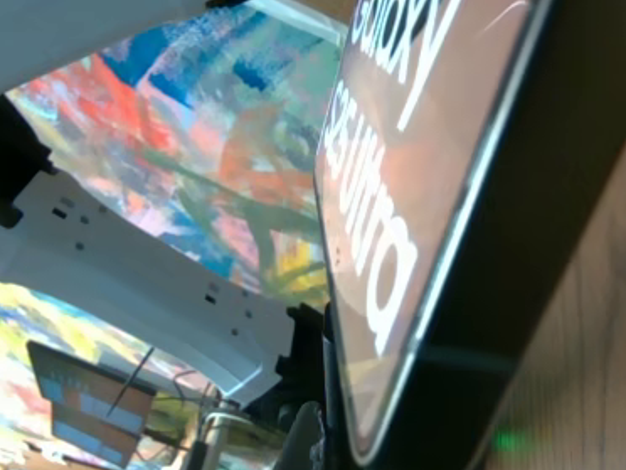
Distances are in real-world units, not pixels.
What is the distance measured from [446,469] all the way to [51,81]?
107.7cm

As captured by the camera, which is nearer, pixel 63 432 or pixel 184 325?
pixel 184 325

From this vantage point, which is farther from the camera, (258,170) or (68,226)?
(258,170)

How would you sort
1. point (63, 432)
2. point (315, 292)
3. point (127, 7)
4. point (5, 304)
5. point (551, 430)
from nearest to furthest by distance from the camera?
1. point (127, 7)
2. point (551, 430)
3. point (315, 292)
4. point (5, 304)
5. point (63, 432)

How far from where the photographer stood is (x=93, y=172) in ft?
3.832

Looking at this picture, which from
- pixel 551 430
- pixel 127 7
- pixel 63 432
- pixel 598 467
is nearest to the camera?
pixel 127 7

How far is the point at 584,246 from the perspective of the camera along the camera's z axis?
0.371 meters

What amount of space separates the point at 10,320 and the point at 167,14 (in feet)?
6.452

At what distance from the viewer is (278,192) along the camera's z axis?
110.5cm

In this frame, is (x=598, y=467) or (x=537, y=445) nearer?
(x=598, y=467)

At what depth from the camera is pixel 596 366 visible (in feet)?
1.053

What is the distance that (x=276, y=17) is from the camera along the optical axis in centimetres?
80.8

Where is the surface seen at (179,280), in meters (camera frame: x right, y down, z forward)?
(-0.084, 0.029, 0.347)

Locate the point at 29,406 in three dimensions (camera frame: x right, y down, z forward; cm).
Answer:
(-132.2, 80.3, 257.8)

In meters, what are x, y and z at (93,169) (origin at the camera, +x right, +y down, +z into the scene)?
(-0.459, -0.138, 1.163)

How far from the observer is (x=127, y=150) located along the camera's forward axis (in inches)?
43.10

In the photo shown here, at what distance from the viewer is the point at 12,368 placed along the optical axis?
7.335 ft

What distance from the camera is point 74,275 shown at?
31.3 cm

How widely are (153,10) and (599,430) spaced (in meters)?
0.310

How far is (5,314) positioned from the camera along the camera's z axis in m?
1.854

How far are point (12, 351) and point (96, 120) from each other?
144.0cm

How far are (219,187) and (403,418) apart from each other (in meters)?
1.083

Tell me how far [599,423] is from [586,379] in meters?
0.029
